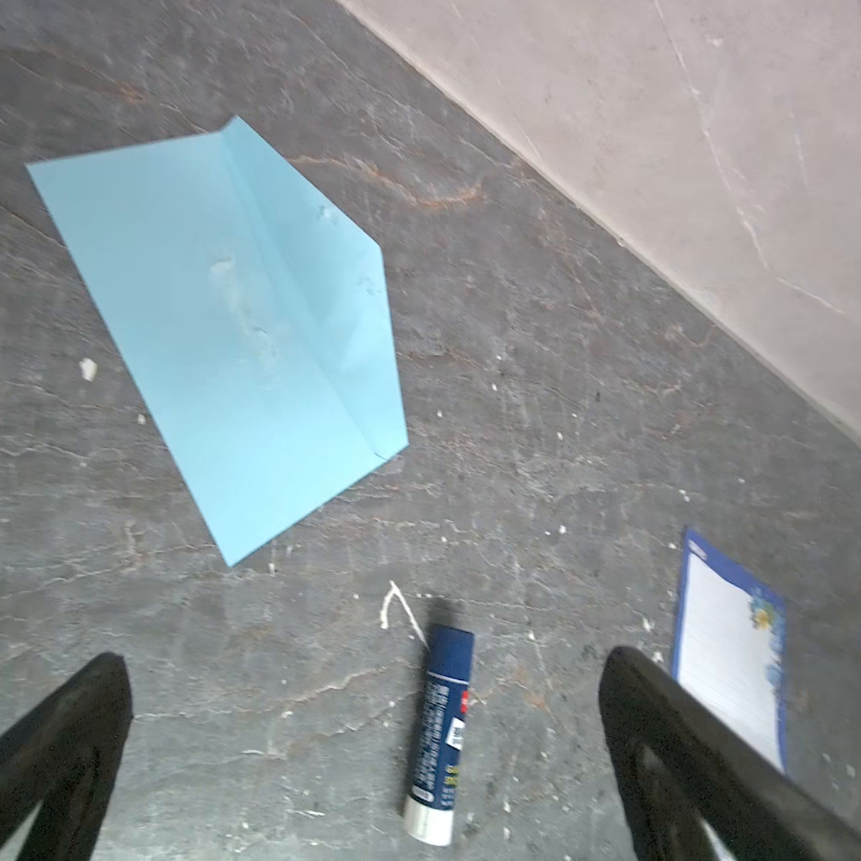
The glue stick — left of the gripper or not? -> No
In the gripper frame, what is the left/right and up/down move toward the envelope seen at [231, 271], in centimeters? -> 7.7 cm left / 2.4 cm up
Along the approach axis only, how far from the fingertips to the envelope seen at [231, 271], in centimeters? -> ~23.0 cm
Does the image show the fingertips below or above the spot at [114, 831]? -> Above
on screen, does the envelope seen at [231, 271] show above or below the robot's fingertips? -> Above
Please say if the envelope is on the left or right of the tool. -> Left
